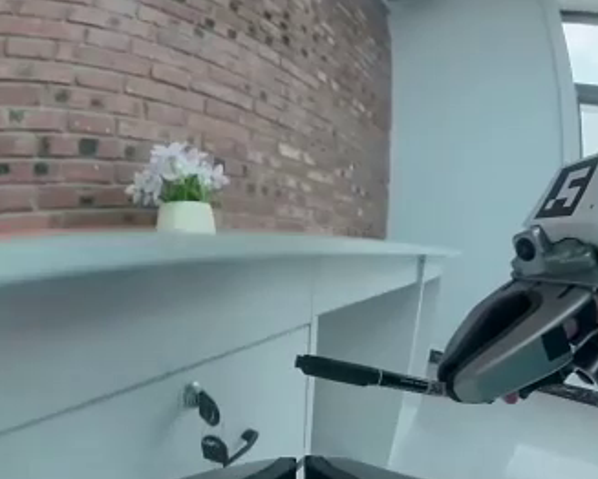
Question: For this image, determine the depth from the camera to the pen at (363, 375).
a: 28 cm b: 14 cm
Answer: b: 14 cm

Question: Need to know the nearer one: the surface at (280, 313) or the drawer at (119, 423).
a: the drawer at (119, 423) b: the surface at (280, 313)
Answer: a: the drawer at (119, 423)

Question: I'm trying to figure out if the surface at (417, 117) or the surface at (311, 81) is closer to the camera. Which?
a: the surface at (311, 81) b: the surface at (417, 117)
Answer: a: the surface at (311, 81)

